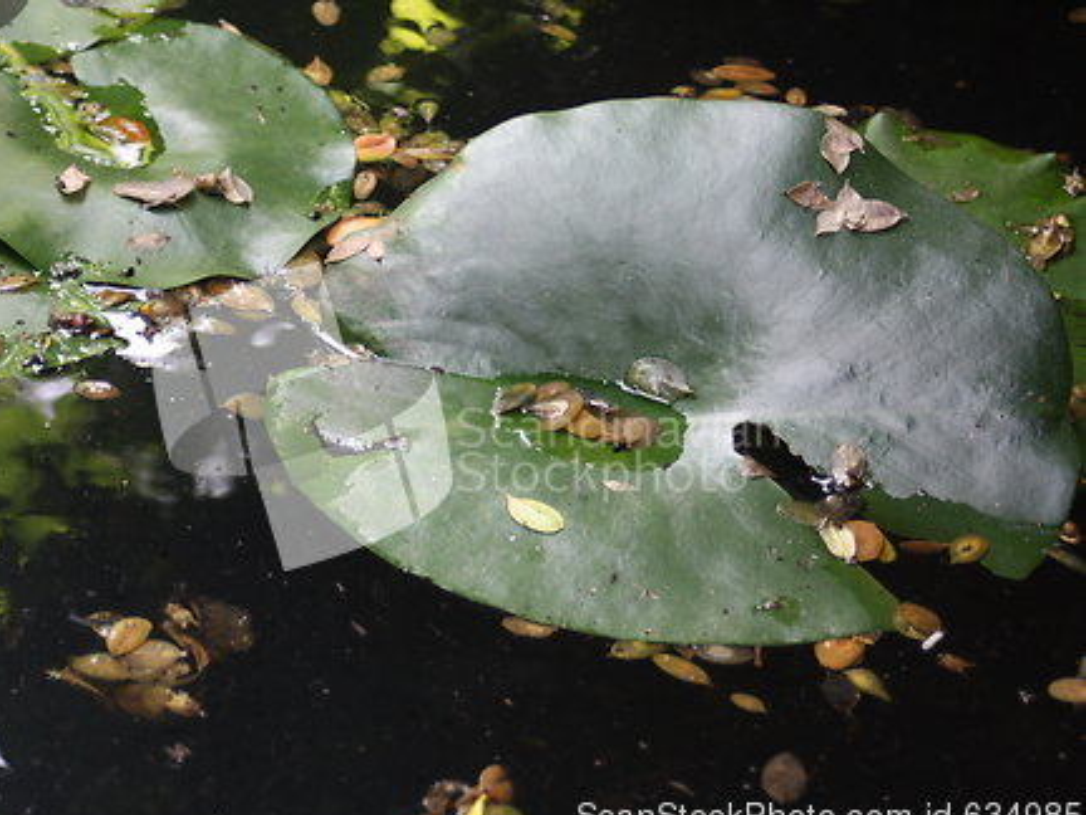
> Let me know the depth of the large green lily pad seen at (747, 350).
[A] 17 inches
[B] 53 inches
[C] 30 inches
[A] 17 inches
> Let me know the depth of the spot at pixel (21, 189).
[A] 20 inches
[B] 28 inches
[A] 20 inches
> Let me know the depth of the spot at pixel (627, 391).
[A] 9 inches
[B] 34 inches
[C] 5 inches
[D] 17 inches
[D] 17 inches
> Let me know the depth of the spot at pixel (888, 338).
[A] 17 inches
[B] 8 inches
[A] 17 inches
> Let me know the depth of the spot at pixel (418, 313).
[A] 137 inches
[B] 35 inches
[C] 18 inches
[D] 70 inches
[C] 18 inches
> Could you tell me how far apart the spot at pixel (21, 189) and the spot at pixel (627, 391) really are?
[A] 5 inches
[B] 16 inches
[C] 9 inches
[D] 28 inches
[C] 9 inches
